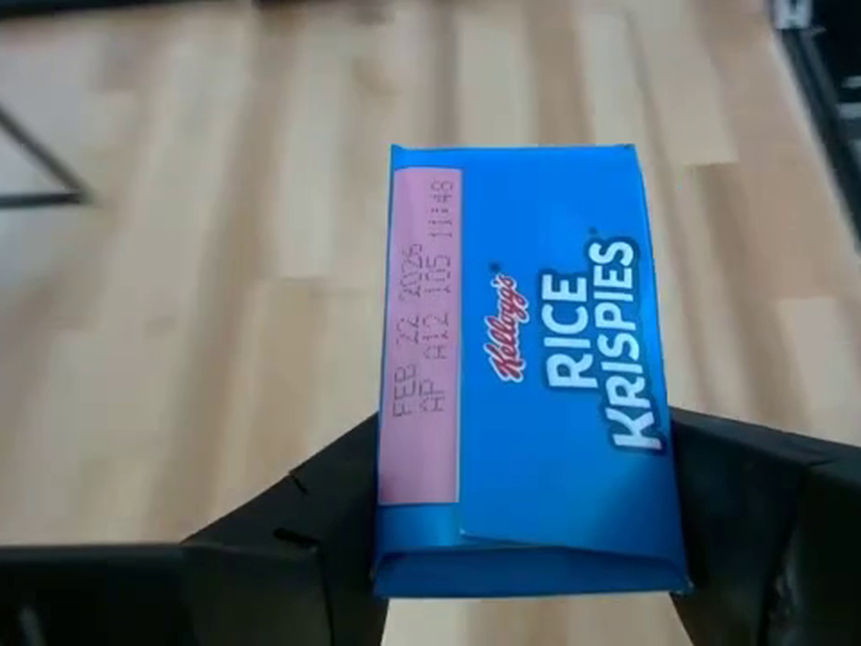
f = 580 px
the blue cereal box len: 70mm.
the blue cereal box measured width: 40mm.
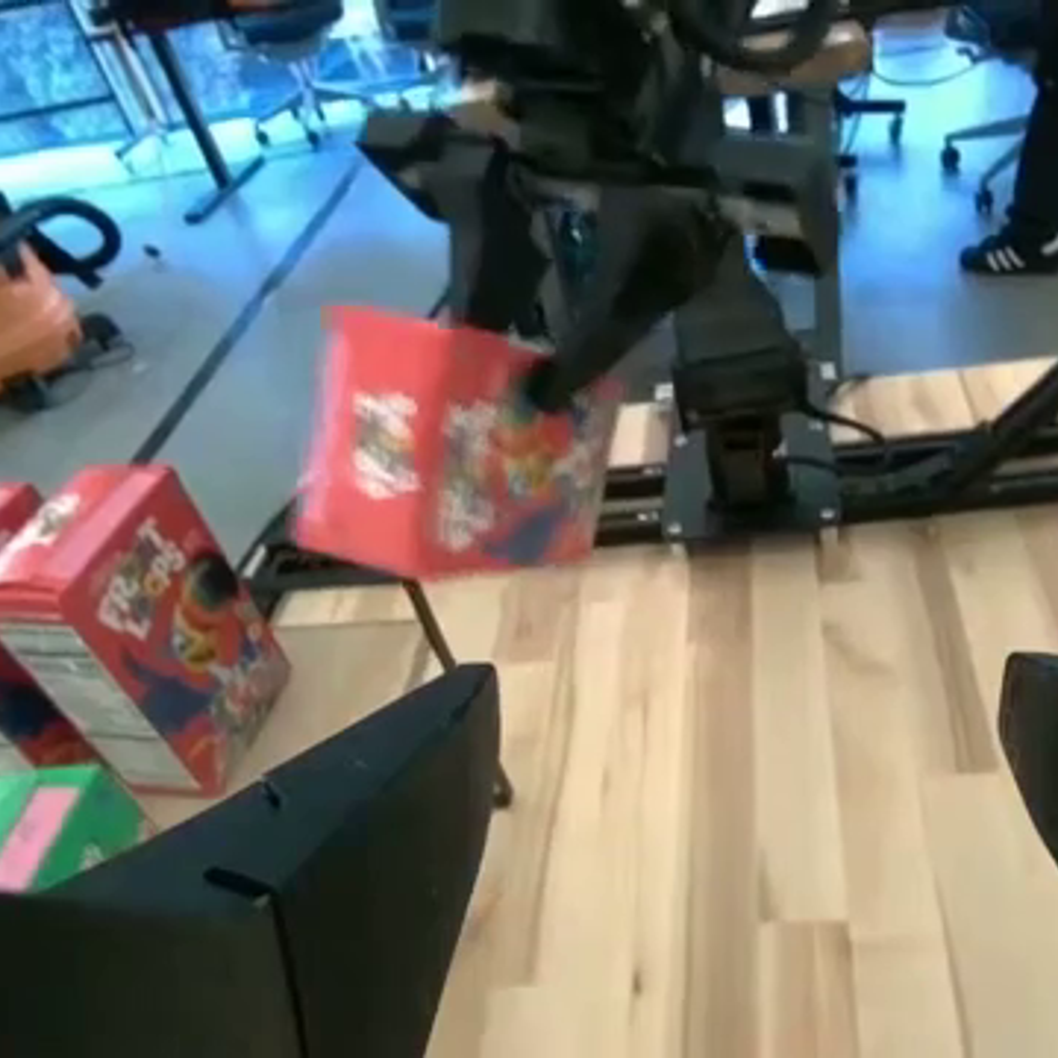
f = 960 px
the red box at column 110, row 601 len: 126mm.
